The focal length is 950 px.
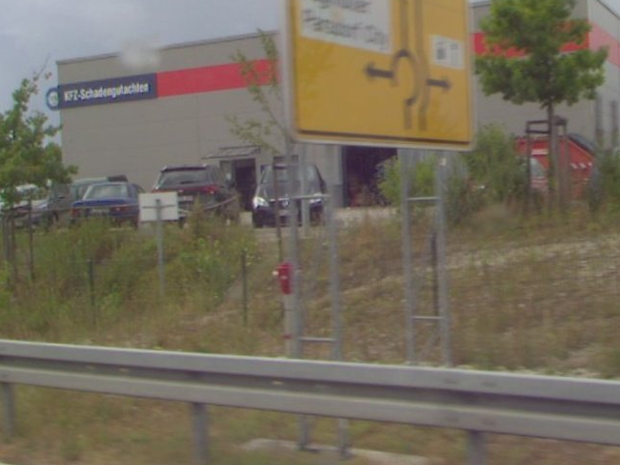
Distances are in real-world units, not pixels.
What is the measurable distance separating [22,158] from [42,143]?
0.87 m

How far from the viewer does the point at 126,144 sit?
42.6 meters

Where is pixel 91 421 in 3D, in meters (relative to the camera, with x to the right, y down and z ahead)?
(-1.77, 1.47, 7.83)

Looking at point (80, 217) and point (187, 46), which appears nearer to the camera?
point (80, 217)

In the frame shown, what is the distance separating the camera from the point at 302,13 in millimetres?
6366

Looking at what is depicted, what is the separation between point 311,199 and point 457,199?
608cm

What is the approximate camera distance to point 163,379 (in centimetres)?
631

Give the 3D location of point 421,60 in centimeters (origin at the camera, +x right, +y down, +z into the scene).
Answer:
(91, -134, 765)

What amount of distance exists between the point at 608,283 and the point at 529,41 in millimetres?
6187

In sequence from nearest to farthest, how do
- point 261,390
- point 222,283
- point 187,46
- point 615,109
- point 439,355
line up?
point 261,390
point 439,355
point 222,283
point 615,109
point 187,46

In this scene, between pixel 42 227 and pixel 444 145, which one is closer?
pixel 444 145

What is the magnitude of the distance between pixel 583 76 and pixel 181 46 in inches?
1053

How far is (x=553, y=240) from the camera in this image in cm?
1456

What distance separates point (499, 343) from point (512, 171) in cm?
714

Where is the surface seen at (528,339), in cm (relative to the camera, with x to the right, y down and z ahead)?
(218, 102, 930)

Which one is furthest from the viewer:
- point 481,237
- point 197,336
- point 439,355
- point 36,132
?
point 36,132

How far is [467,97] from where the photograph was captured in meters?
8.31

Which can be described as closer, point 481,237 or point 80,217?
point 481,237

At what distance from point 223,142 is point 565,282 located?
1152 inches

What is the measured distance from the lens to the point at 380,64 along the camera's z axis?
7.15 m

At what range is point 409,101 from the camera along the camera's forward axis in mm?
7571

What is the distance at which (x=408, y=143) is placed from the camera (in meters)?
7.45

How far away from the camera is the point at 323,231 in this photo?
19.7 m
